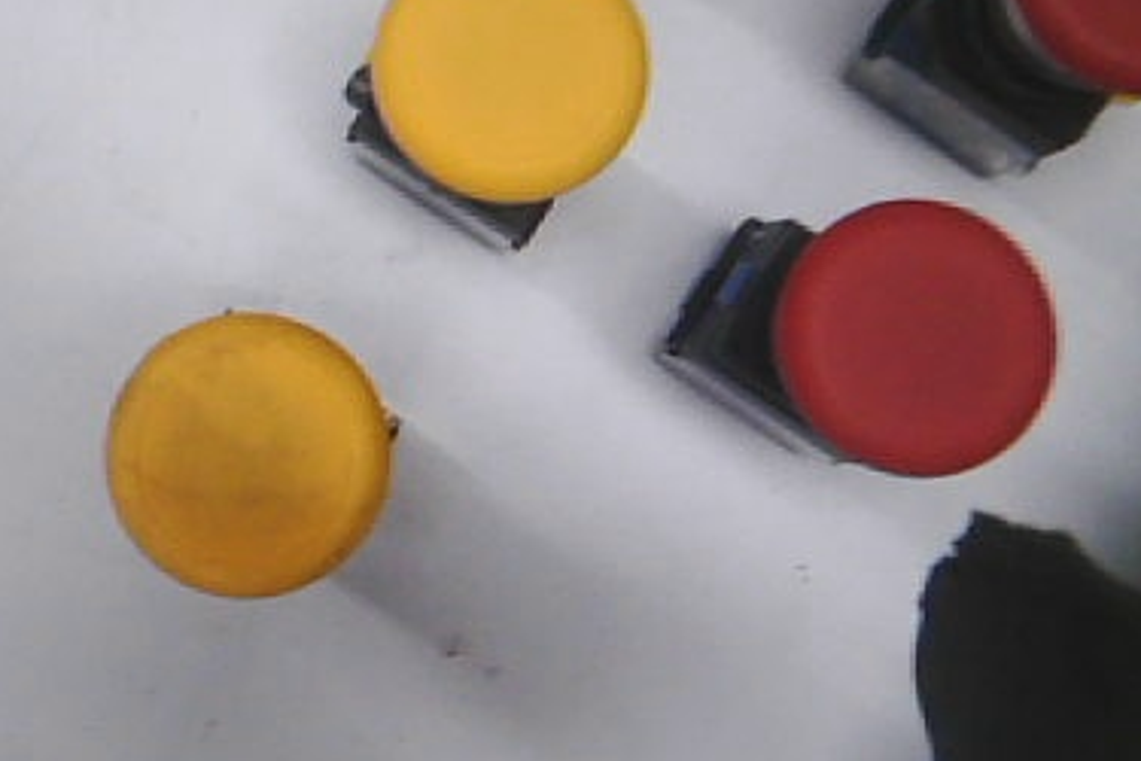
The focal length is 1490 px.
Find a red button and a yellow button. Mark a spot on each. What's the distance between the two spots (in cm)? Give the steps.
Red button: pixel (914, 315), depth ≈ 20.4 cm
Yellow button: pixel (251, 461), depth ≈ 19.8 cm
Offset in the image plane ≈ 9.2 cm
Depth offset = 20.4 - 19.8 = 0.6 cm
Total distance = √(offset in the image plane² + depth offset²) = √(9.2² + 0.6²) = 9.2 cm
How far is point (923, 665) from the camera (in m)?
0.110
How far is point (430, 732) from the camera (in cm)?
27.0
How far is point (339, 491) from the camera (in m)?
0.199
